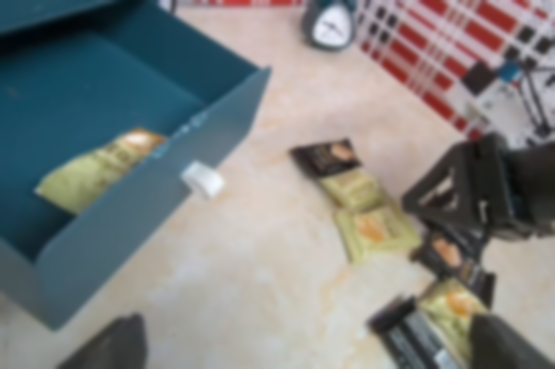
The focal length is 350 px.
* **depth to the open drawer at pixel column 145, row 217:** 19.1 centimetres
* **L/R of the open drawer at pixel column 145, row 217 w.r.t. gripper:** left
